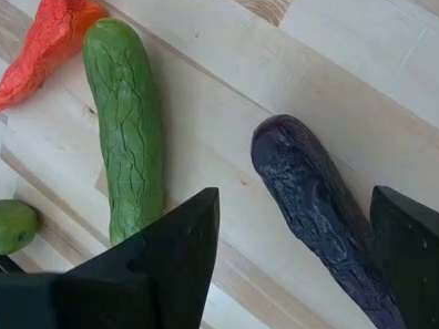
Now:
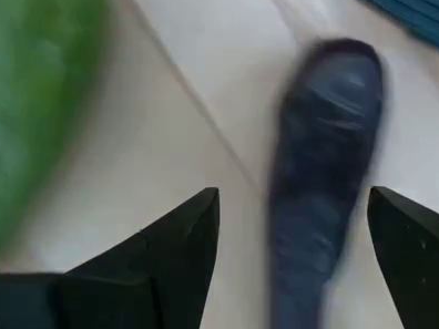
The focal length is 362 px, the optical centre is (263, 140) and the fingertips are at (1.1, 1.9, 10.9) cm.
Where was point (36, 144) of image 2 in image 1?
[142, 134]
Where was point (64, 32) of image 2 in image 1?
[125, 74]
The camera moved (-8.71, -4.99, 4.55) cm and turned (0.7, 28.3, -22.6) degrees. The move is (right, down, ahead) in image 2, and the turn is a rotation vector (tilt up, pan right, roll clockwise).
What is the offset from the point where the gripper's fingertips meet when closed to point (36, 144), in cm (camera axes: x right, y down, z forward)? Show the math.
In image 1: (142, 134)
Lens distortion: small
Corrected for the turn = (142, 134) rotated by (-0.7, -28.3, 22.6) degrees = (-98, 30)
Parallax in x = -98 - 36 = -134 px
Pixels from centre = -98 - 263 = -361 px
Depth = (focal length × move right - pixels from centre × move ahead) / parallax = (362 × (-8.71) - (-361) × 4.55) / (-134) = (-3153.02 - (-1642.55)) / (-134) = -1510.47 / (-134) = 11.3 cm
Right of the camera = (x - centre x) × depth / focal length = (36 - 263) × 11.3 / 362 = -7.1 cm
Down from the camera = (y - centre y) × depth / focal length = (144 - 140) × 11.3 / 362 = 0.1 cm
From the fingertips = (right, down, depth) - fingertips = (-7.1, 0.1, 11.3) - (1.1, 1.9, 10.9) = (-8.2, -1.8, 0.4) cm
Is that point where the fingertips would close? no
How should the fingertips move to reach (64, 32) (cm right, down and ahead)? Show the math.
In image 1: (125, 74)
Lens distortion: small
Corrected for the turn = (125, 74) rotated by (-0.7, -28.3, 22.6) degrees = (-88, -56)
Parallax in x = -88 - 64 = -152 px
Pixels from centre = -88 - 263 = -351 px
Depth = (focal length × move right - pixels from centre × move ahead) / parallax = (362 × (-8.71) - (-351) × 4.55) / (-152) = (-3153.02 - (-1597.05)) / (-152) = -1555.97 / (-152) = 10.2 cm
Right of the camera = (x - centre x) × depth / focal length = (64 - 263) × 10.2 / 362 = -5.6 cm
Down from the camera = (y - centre y) × depth / focal length = (32 - 140) × 10.2 / 362 = -3.0 cm
From the fingertips = (right, down, depth) - fingertips = (-5.6, -3.0, 10.2) - (1.1, 1.9, 10.9) = (-6.7, -4.9, -0.7) cm
Is that point where the fingertips would close? no
